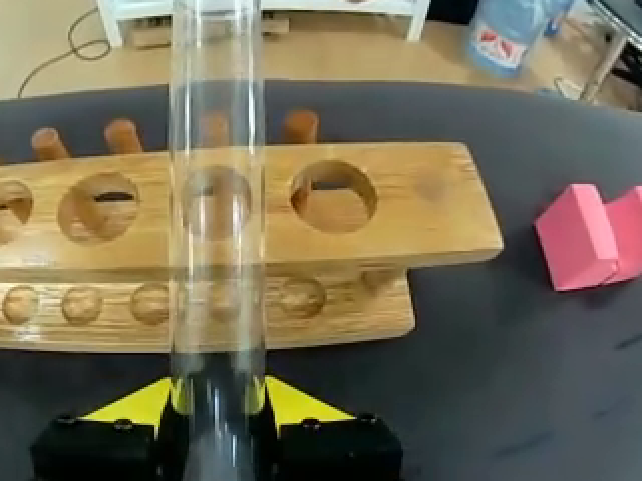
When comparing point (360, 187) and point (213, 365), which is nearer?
point (213, 365)

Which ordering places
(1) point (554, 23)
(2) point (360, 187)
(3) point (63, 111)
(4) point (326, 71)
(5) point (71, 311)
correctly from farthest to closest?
(1) point (554, 23) → (4) point (326, 71) → (3) point (63, 111) → (5) point (71, 311) → (2) point (360, 187)

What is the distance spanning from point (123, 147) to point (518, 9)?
155.1 centimetres

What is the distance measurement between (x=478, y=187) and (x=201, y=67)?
80mm

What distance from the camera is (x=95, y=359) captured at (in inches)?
6.11

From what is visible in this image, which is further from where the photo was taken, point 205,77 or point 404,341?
point 404,341

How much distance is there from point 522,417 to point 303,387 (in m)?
0.11

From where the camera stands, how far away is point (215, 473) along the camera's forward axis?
85 millimetres

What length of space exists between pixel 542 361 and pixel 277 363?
13.1 cm

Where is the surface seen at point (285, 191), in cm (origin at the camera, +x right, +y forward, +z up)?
(-0.8, 10.3, 1.2)

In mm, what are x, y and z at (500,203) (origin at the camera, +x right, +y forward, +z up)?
(102, 224, 20)

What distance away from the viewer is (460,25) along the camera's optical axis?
1621 mm

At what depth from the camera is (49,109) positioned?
21.3cm

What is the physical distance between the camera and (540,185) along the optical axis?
23.6cm

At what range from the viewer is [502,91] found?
0.27 meters

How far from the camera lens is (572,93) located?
1346 mm

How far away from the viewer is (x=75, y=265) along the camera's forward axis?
0.286 feet

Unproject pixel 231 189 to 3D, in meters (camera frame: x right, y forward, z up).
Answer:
(-0.019, 0.089, 0.011)

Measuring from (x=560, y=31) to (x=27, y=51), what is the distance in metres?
2.57

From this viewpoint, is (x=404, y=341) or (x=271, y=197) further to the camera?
(x=404, y=341)

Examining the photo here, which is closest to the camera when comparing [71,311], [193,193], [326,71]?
[193,193]

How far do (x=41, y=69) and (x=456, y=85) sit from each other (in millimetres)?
1592

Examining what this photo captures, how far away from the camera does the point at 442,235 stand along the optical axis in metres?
0.10
